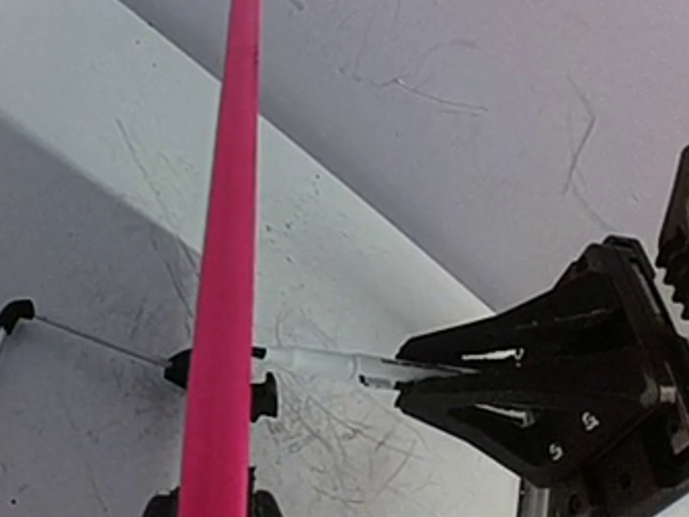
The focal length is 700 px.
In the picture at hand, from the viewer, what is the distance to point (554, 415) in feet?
0.791

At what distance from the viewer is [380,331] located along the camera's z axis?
1.905 ft

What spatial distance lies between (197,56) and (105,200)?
0.303 metres

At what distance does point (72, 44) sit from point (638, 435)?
1.795 ft

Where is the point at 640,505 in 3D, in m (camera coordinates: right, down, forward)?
(0.109, 0.090, 0.230)

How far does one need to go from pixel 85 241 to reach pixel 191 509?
0.394 metres

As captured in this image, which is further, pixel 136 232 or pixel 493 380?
pixel 136 232

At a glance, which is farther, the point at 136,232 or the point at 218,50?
the point at 218,50

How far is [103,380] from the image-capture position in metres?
0.375

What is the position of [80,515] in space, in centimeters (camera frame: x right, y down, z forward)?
(-12.4, 13.0, 31.2)

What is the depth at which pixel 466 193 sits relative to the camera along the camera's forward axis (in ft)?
2.363

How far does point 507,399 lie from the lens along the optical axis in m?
0.229

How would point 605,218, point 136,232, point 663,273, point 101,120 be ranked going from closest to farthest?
point 663,273, point 136,232, point 101,120, point 605,218

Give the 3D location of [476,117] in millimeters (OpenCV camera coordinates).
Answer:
(135, -137, 684)

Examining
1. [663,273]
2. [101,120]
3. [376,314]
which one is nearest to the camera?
[663,273]

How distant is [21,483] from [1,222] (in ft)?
0.562

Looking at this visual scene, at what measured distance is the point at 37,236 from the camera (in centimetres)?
40.8

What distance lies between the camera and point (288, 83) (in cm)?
70.7

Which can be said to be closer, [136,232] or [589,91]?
[136,232]

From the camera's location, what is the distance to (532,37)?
63.7 cm

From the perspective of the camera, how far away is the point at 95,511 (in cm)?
31.9

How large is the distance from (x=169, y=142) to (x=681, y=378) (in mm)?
452

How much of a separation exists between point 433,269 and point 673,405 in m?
0.489
